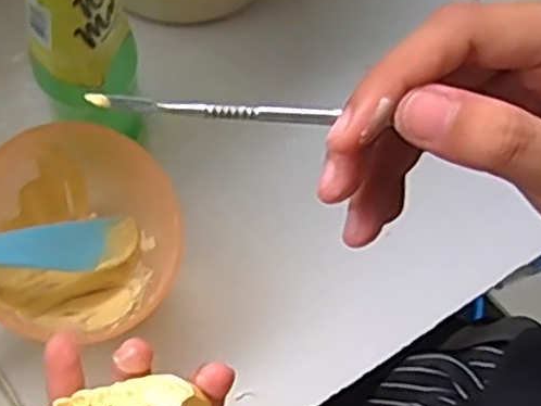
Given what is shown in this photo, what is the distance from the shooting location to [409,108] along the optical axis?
0.213 metres

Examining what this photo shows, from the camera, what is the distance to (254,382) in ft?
1.465

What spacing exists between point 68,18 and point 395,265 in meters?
0.243

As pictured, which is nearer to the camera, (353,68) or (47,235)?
(47,235)

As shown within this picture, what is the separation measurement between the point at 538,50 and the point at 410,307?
0.874 ft

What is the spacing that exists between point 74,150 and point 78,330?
0.342 feet

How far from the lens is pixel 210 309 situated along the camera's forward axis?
0.453 m

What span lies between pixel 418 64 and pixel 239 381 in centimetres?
28.1

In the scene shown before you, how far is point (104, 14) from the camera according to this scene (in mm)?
337

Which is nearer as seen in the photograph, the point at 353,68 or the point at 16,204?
the point at 16,204

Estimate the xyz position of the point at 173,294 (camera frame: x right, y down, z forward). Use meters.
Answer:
(-0.060, 0.057, 0.448)

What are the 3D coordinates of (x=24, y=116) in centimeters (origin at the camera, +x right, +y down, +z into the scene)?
(-16.3, -5.8, 47.7)

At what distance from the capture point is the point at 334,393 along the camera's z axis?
1.487 ft

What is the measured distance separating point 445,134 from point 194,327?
27.0 centimetres

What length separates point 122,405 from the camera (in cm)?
23.6

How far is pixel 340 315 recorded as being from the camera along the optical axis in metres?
0.461

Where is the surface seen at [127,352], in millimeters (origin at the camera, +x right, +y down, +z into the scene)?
(-48, 51, 244)

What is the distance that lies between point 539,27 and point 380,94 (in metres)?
0.044

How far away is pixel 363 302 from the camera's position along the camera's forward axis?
1.511ft

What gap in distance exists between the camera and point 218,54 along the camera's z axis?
51.6 cm
